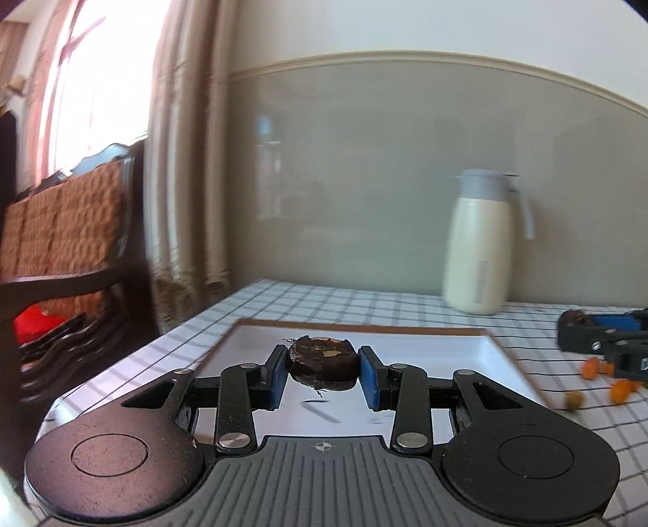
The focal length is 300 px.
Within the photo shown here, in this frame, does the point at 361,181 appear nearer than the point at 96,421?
No

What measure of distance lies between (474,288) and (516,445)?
516mm

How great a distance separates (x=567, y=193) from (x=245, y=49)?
0.903 metres

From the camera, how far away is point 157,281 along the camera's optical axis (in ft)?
2.189

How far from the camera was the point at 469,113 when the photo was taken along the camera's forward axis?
1.768 feet

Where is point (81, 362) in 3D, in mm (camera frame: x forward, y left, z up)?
(518, 565, -190)

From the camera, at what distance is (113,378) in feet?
0.958

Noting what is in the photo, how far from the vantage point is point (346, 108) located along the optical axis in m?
0.612

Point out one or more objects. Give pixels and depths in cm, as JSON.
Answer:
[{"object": "dark fruit", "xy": [323, 362], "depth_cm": 13.3}, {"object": "white tray", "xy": [425, 349], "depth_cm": 36.8}]

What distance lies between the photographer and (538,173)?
20.61 inches

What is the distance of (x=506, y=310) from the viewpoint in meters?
0.543

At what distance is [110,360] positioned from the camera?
1.972 ft

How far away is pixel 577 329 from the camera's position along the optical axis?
0.504 feet

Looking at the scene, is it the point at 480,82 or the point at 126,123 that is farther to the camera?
the point at 126,123

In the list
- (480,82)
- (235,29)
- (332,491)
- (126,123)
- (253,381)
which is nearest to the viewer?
(332,491)

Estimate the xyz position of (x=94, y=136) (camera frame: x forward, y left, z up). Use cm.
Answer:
(97.9, 105.9, 66.8)

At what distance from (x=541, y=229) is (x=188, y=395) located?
0.725 meters

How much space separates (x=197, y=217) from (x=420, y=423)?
703 millimetres
